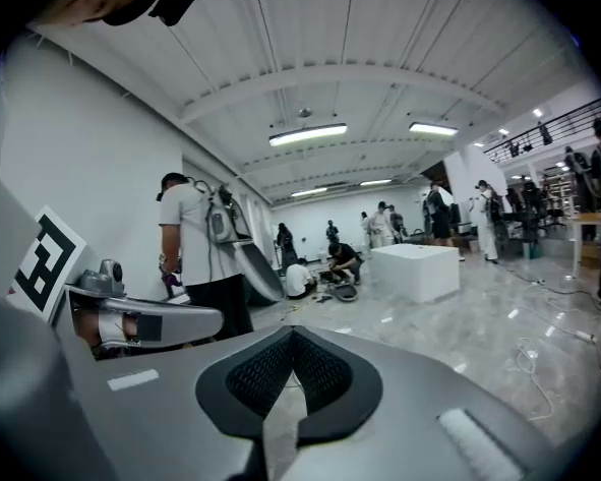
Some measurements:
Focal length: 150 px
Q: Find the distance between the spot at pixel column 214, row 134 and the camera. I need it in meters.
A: 1.688m
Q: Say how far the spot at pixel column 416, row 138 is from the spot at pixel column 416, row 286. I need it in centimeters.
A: 278.6cm
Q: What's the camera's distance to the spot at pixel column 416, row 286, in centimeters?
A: 141.7cm
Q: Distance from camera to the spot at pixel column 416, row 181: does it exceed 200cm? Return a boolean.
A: true
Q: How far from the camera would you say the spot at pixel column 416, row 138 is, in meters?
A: 2.284m
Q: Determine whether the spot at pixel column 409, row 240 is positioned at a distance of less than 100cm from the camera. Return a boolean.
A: false
